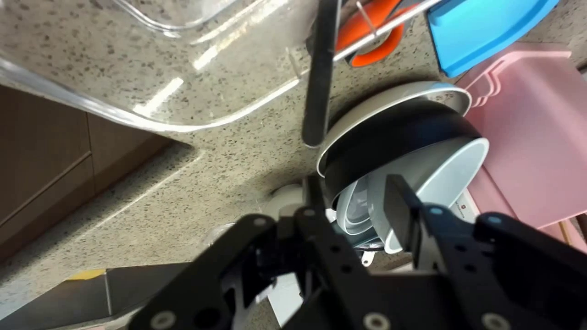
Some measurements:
(1) What's farther from the viewpoint: the spot at pixel (207, 261) or the spot at pixel (201, 163)?
Solution: The spot at pixel (201, 163), by depth.
(2) Along the viewing direction, how far away is the spot at pixel (409, 312)?
Solution: I'd say 8.2 cm.
(3) Need depth of the spot at pixel (553, 137) from the camera.
Solution: 31.8 cm.
(4) Does the spot at pixel (461, 214) or the spot at pixel (357, 138) sit farther from the camera?
Solution: The spot at pixel (461, 214) lies farther out.
(5) Tell me how far into the scene the spot at pixel (443, 196) sits, measured from the camera.
Solution: Roughly 39.5 cm.
(6) Distance between the spot at pixel (357, 138) and the spot at pixel (461, 214) please
Solution: Somewhere around 18.4 cm.
